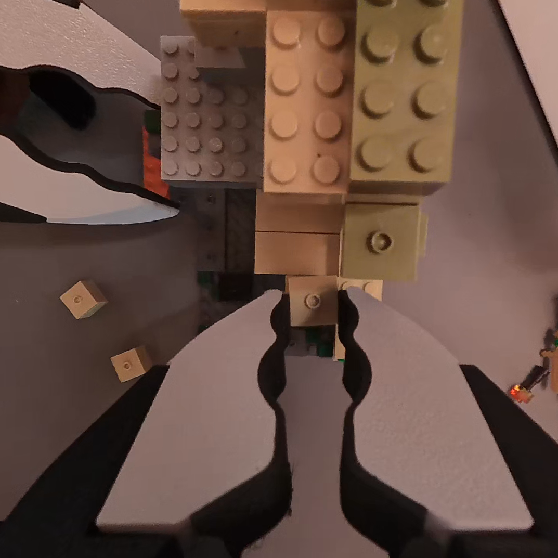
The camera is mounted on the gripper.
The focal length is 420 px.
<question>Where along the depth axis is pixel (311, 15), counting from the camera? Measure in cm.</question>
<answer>8.7 cm</answer>
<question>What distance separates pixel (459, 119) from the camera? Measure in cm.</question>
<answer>23.6 cm</answer>
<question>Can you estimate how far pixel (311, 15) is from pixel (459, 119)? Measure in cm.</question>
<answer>18.1 cm</answer>
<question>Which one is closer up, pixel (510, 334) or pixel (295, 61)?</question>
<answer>pixel (295, 61)</answer>
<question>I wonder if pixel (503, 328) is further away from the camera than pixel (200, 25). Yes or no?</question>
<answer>yes</answer>
